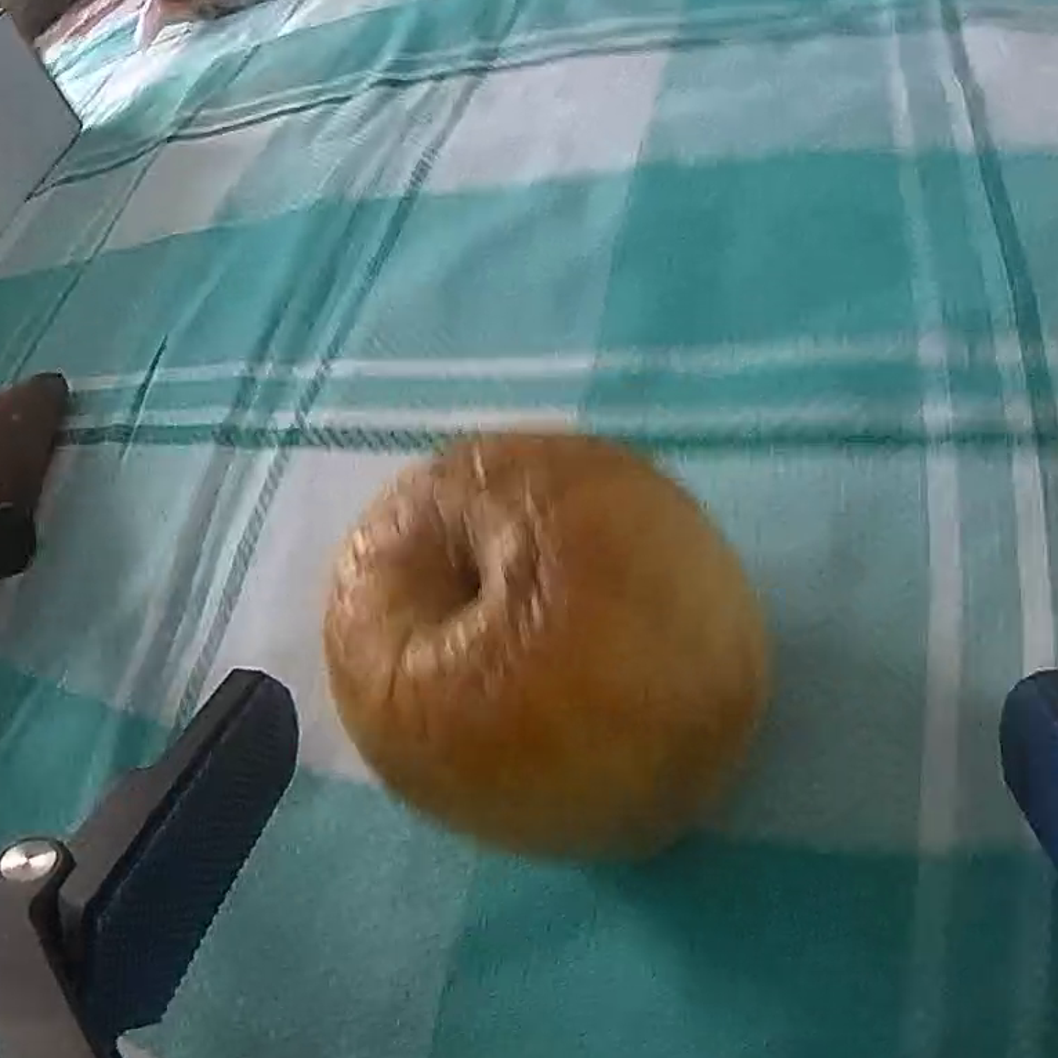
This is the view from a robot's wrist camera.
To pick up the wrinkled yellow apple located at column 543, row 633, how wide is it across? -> About 6.1 centimetres
